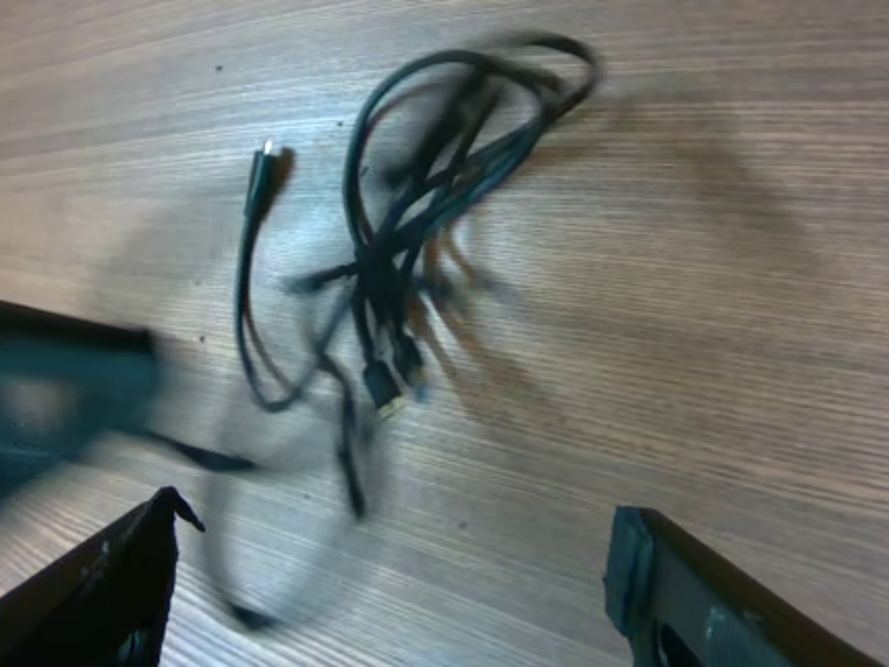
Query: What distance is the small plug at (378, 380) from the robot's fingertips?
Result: 250 mm.
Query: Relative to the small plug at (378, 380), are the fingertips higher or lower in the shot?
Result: Lower.
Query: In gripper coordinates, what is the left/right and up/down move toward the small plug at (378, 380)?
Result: 13 mm to the left / 113 mm down.
